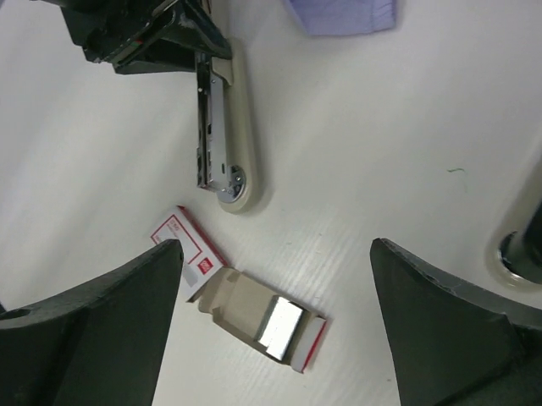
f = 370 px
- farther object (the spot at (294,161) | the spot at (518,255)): The spot at (294,161).
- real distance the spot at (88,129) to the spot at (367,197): 29 cm.
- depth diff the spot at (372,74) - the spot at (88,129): -11 cm.
